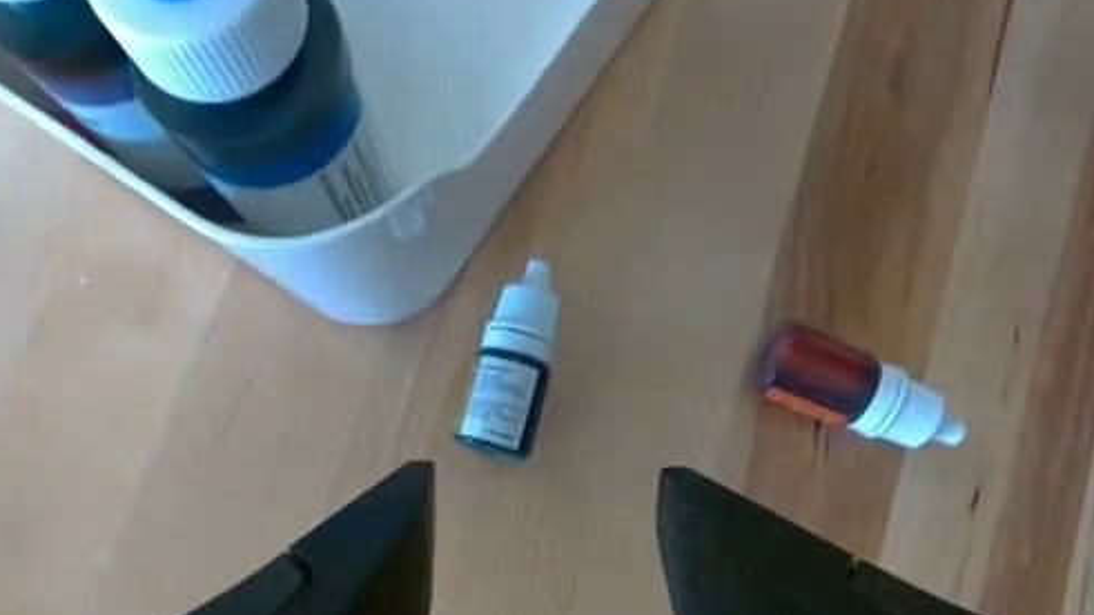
Facing the camera, which way do I nudge the white cap at (206, 25) so it gets nearer the bottle at (829, 382), my right or left?
Answer:
left
Would panning the wrist camera slightly left bring the white cap at (206, 25) nearer the image centre?
Answer:
yes
If this photo were converted to a disparity image with closer points shown lighter, which would be lighter, the bottle at (829, 382) or the white cap at (206, 25)?
Answer:
the white cap
